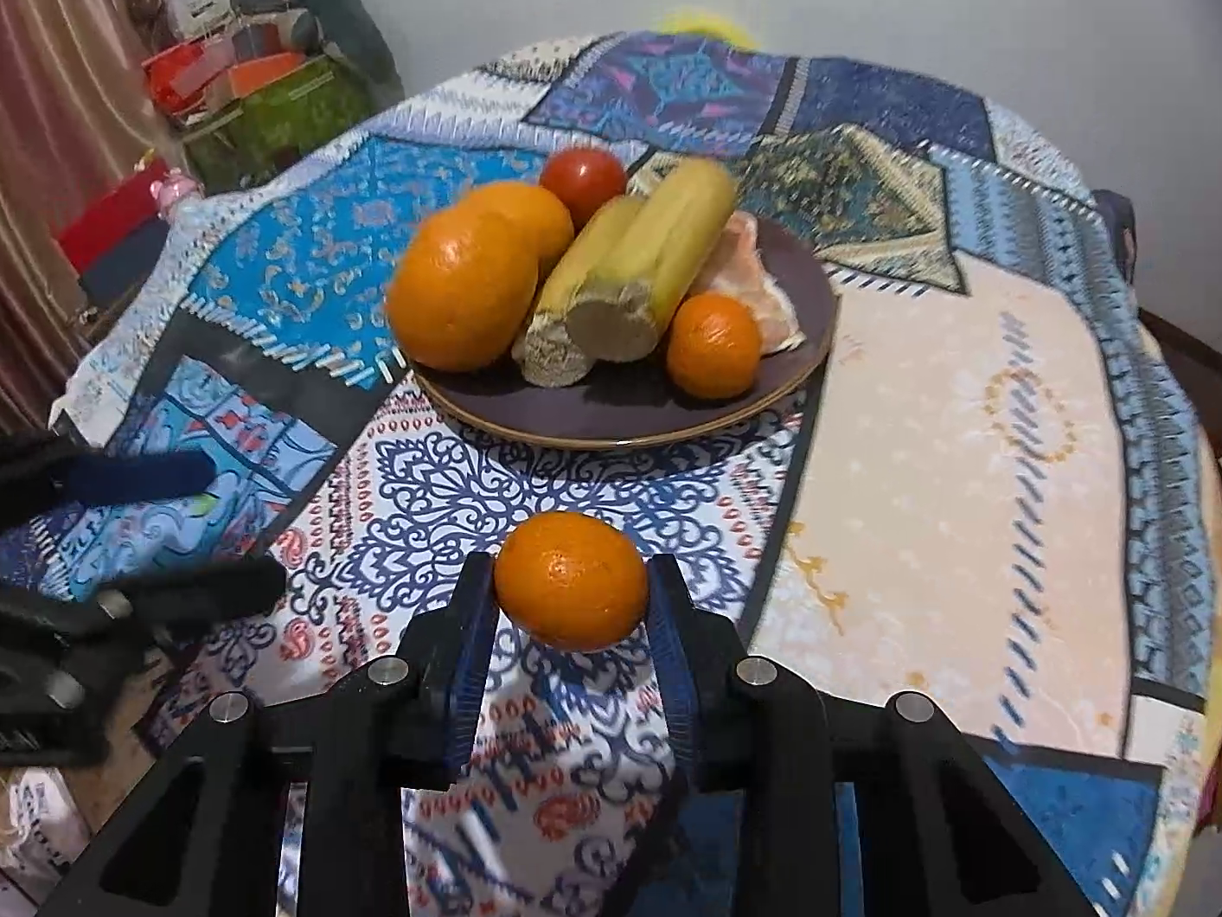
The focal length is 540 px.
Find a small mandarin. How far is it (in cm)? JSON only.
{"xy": [713, 347], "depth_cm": 16.8}
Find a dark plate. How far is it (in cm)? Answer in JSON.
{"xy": [650, 423], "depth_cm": 18.1}
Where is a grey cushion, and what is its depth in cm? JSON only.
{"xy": [339, 10], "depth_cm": 99.2}
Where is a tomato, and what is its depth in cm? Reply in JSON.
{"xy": [583, 182], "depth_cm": 25.1}
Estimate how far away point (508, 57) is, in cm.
43.8
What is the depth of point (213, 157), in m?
1.121
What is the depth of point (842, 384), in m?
0.196
